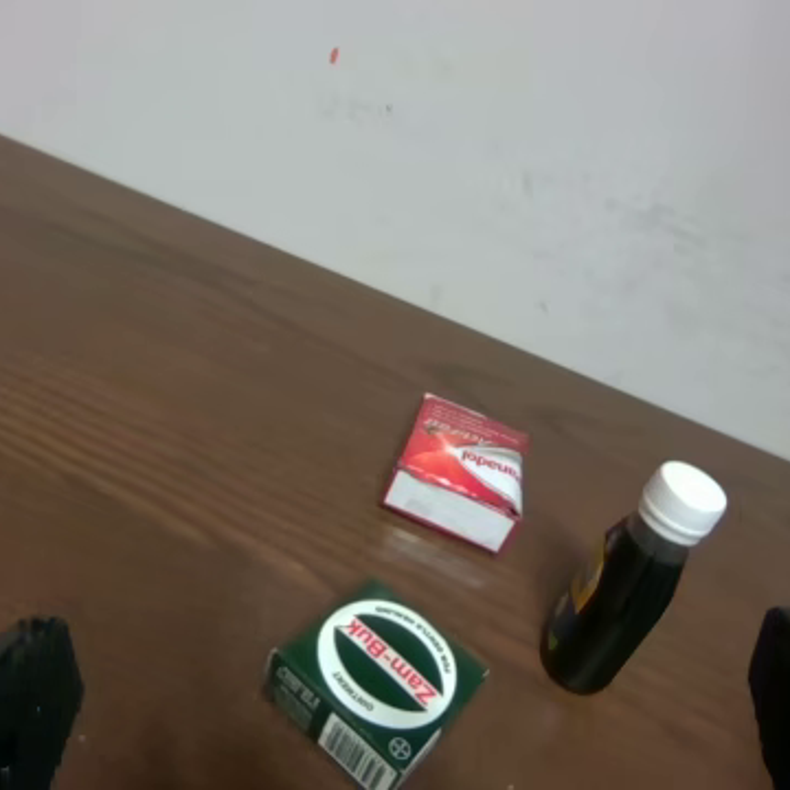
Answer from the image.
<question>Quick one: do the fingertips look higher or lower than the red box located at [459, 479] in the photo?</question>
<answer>lower</answer>
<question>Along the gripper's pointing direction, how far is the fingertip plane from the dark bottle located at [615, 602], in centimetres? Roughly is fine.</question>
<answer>16</answer>
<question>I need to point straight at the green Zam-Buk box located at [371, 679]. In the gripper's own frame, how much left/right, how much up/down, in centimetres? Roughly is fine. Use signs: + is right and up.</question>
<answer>(-1, -13)</answer>
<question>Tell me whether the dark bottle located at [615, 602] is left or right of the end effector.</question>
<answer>right</answer>
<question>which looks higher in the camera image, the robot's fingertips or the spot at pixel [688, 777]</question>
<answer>the robot's fingertips</answer>
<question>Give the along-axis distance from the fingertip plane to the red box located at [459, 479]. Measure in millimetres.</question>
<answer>243</answer>
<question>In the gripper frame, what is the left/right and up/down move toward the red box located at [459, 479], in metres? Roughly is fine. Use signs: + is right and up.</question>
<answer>(0.03, -0.13)</answer>
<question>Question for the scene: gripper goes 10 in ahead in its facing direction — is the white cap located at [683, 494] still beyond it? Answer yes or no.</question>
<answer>no</answer>
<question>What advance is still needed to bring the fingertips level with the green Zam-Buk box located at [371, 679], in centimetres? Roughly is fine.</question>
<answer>12</answer>
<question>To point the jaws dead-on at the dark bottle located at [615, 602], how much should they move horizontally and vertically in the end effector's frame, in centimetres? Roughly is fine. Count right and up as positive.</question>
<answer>(9, -14)</answer>
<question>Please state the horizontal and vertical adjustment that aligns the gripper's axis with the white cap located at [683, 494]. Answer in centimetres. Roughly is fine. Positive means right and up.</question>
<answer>(11, -8)</answer>
